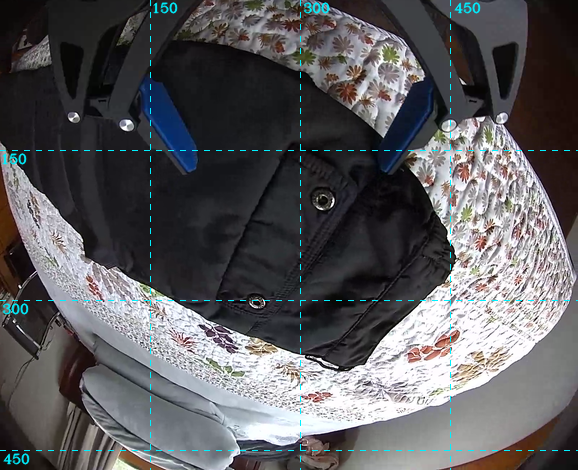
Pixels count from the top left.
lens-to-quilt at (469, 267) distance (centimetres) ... 15.0
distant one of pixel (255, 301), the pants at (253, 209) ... pixel (255, 301)
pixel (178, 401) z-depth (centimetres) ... 62.7
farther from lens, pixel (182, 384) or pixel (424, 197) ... pixel (182, 384)
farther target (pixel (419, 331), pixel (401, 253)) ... pixel (419, 331)
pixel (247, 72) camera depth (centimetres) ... 9.3
